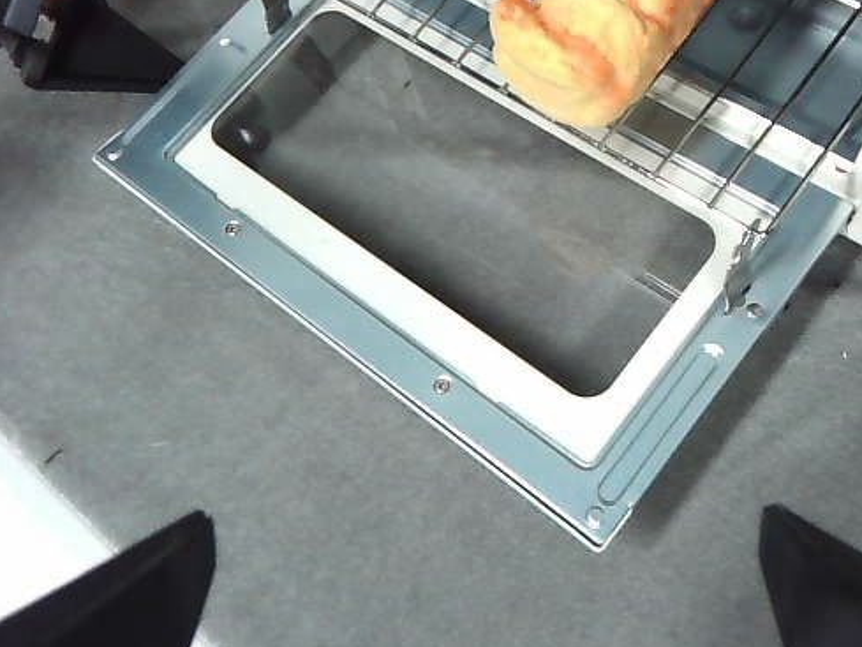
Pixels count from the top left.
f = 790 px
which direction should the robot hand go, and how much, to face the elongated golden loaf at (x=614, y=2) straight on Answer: 4.0 centimeters to the right; 8.1 centimeters up
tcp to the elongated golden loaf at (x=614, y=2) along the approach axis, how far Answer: Approximately 17.3 centimeters
